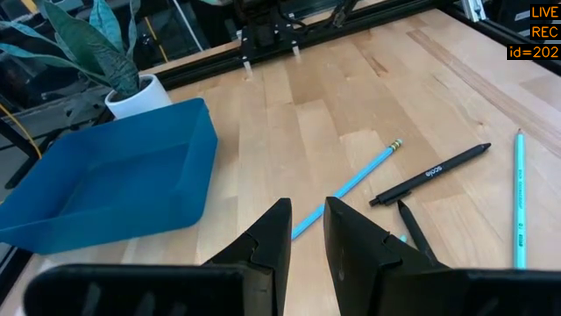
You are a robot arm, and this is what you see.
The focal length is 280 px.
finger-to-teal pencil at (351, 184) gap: 21.3 centimeters
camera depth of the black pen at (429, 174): 28.8 centimeters
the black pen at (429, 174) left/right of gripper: right
